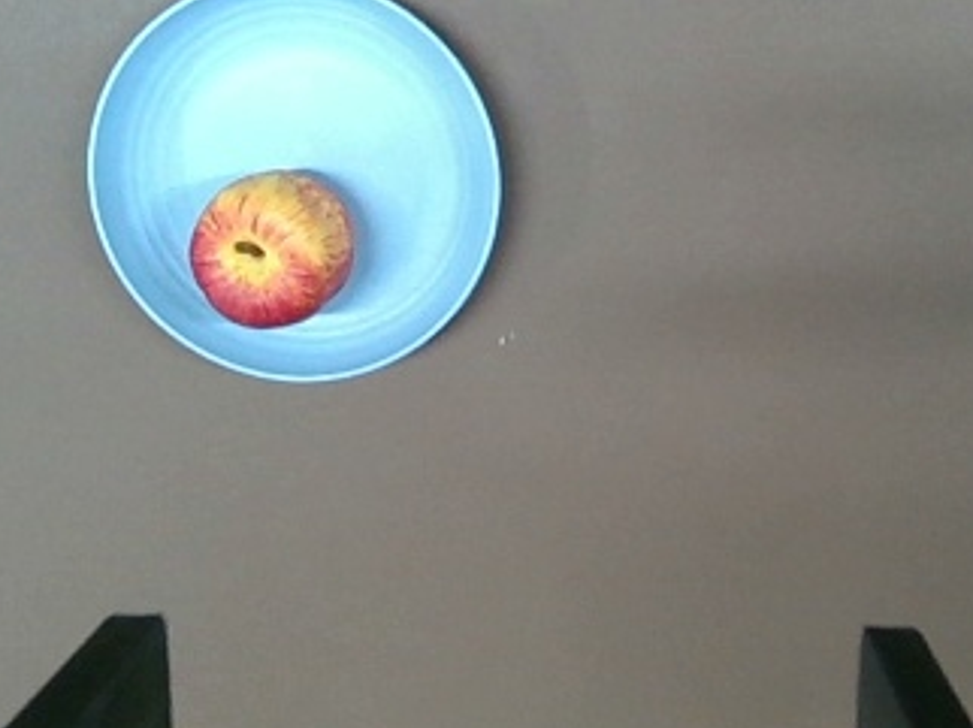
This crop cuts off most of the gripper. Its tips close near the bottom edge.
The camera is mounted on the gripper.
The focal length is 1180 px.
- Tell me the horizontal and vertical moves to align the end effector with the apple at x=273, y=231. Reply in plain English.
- Getting the TCP in line with the apple at x=273, y=231 takes 134 mm to the left and 39 mm up.
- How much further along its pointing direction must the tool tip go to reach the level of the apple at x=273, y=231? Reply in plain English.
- Along where the gripper points, the separation between its tips and the apple at x=273, y=231 is 371 mm.
